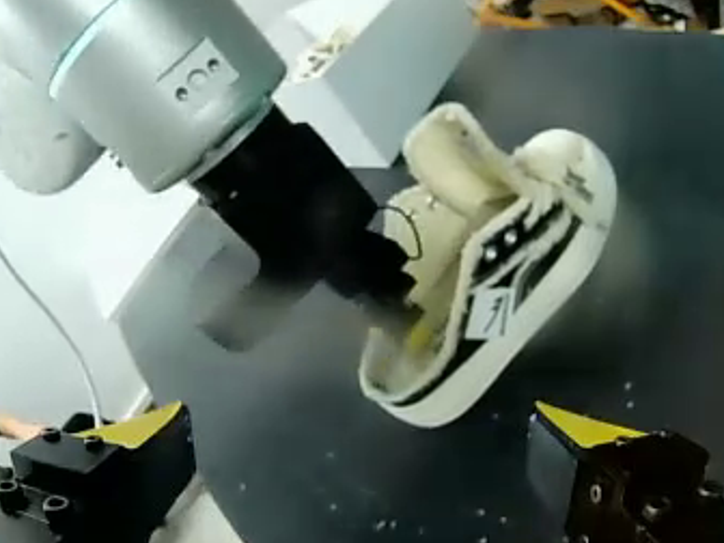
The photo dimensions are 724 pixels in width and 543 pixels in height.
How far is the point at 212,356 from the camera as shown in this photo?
1.676 feet

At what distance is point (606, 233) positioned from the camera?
29.3 centimetres

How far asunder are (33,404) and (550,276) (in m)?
1.834

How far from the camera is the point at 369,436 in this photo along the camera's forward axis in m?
0.335

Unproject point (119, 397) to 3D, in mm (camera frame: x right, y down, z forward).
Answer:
(-980, 519, 1614)

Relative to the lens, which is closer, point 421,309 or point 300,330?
point 421,309

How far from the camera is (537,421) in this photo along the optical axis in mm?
99

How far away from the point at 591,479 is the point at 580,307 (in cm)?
25.4

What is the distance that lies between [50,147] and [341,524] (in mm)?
315

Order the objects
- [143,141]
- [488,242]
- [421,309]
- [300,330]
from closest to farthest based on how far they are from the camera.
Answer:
[143,141], [488,242], [421,309], [300,330]

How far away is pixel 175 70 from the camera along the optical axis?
0.160 metres

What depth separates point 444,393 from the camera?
0.288 meters

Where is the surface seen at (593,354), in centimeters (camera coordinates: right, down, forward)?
(15.3, 5.6, 27.1)

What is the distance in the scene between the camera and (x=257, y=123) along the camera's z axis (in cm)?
19.8

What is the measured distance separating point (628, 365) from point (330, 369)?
0.810 ft

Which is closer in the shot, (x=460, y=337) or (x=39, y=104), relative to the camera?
(x=39, y=104)

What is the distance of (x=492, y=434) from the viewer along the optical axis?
281mm

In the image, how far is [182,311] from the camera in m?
0.615

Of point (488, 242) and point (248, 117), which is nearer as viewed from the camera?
point (248, 117)

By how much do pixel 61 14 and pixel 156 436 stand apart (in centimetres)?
16.7

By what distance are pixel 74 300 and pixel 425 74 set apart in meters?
1.479

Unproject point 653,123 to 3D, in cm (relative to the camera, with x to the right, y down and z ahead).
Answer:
(26.7, -13.2, 33.8)

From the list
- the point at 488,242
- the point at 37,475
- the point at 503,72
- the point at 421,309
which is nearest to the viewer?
the point at 37,475
